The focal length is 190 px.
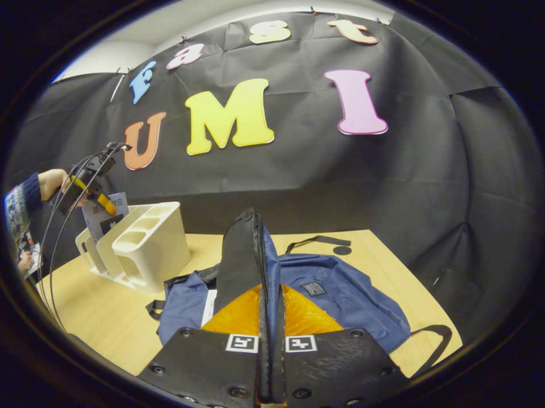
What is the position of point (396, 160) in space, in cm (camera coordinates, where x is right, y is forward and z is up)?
(39.6, 49.1, 17.1)

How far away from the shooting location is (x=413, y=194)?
19.74 inches

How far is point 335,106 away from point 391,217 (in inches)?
17.96

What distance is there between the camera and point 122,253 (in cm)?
28.0

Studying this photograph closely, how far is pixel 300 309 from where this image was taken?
9.7 cm

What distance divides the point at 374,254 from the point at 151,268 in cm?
57.0

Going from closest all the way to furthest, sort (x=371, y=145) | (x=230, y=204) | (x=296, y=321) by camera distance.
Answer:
1. (x=296, y=321)
2. (x=371, y=145)
3. (x=230, y=204)

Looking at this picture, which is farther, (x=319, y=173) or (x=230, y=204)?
(x=230, y=204)

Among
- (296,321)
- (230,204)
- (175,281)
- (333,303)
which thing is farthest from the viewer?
(230,204)

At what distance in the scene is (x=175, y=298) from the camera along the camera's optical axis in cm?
27.0

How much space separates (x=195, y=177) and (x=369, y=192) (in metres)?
0.62

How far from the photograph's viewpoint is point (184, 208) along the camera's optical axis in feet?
2.30

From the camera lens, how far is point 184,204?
0.70 m

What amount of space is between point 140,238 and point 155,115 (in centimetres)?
68.7

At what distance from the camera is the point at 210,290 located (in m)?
0.30

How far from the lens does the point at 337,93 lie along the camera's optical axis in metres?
0.48

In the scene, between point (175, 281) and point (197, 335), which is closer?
point (197, 335)

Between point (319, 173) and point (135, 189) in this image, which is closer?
point (319, 173)

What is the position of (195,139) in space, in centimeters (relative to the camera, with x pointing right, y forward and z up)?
(-29.2, 63.6, 28.7)

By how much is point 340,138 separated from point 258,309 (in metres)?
0.56

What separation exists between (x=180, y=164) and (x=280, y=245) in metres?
0.52

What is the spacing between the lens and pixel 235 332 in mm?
69

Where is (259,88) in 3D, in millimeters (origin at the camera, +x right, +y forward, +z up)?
(-43, 544, 473)
